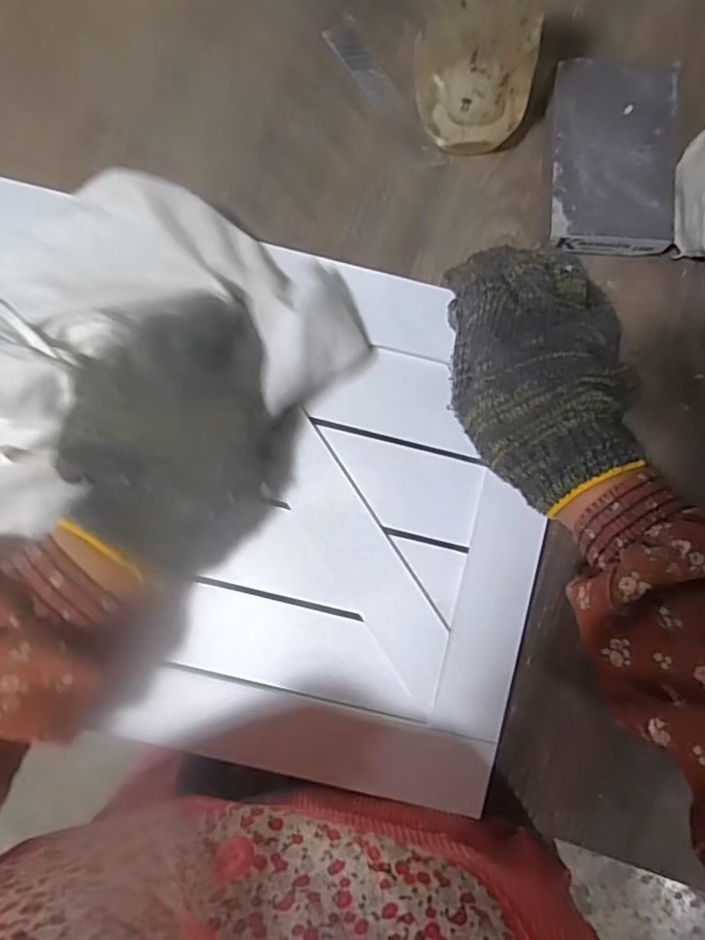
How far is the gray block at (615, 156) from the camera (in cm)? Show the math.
Endpoints: (615, 61), (609, 254)
True size: about 11.0 cm
Size in the image = sqrt((615 - 609)^2 + (254 - 61)^2) = 193 px
Focal length: about 600 px
Distance = focal length * true size / size in the image = 600 * 11.0 / 193 = 34.2 cm
